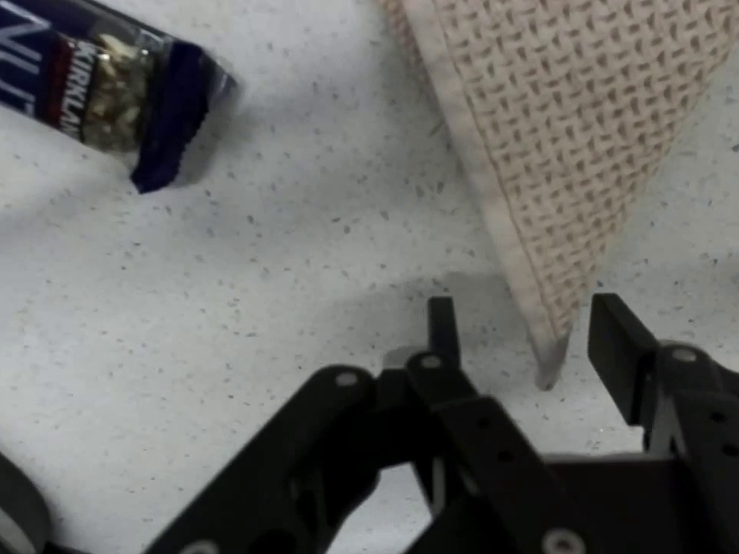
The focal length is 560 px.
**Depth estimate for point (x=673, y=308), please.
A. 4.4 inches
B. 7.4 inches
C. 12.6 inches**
B

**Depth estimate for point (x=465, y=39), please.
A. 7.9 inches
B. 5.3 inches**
B

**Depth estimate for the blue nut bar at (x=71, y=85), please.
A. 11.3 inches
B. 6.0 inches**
B

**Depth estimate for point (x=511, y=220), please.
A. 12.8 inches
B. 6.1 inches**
B

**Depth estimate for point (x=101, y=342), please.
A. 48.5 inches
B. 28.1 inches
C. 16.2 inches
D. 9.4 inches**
D

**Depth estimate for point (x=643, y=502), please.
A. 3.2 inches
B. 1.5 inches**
A

